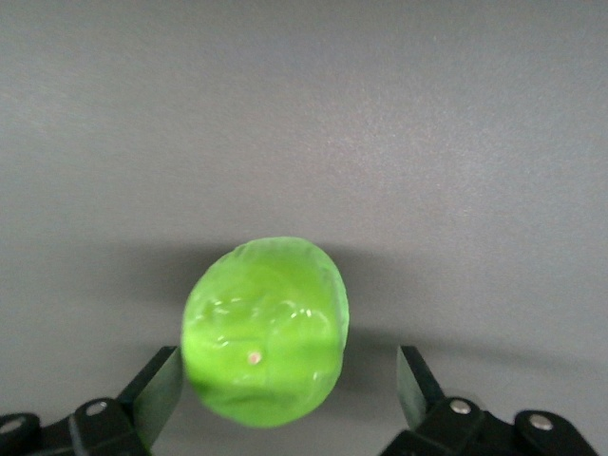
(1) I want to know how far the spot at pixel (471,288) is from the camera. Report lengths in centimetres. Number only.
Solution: 18
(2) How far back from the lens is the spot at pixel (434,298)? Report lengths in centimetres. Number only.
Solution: 18
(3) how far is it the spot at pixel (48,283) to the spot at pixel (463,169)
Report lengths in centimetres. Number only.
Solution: 22
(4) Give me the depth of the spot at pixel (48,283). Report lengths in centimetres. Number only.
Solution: 19
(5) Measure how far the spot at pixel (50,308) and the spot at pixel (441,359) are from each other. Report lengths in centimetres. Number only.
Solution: 20
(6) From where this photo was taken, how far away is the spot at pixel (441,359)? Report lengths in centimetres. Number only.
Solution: 18
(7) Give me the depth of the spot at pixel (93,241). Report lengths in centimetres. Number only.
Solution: 19
